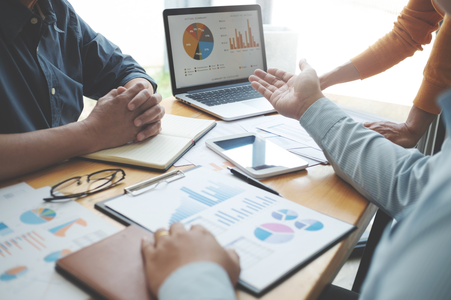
The 3D distance between the paper with table of data at pixel column 238, row 222 and the open notebook at pixel column 158, row 144 comes to 30cm.
The depth gap between the white tablet at pixel column 255, row 155 and the farther laptop at pixel column 217, row 58 is 43cm.
Out of the paper with table of data at pixel column 238, row 222 and the open notebook at pixel column 158, row 144, closest to the camera is the paper with table of data.
From the lens, the lined notebook page at pixel column 145, row 150 is about 74cm away.
Between the surface at column 403, row 163 and the surface at column 177, row 96, the one more in the foreground is the surface at column 403, row 163.
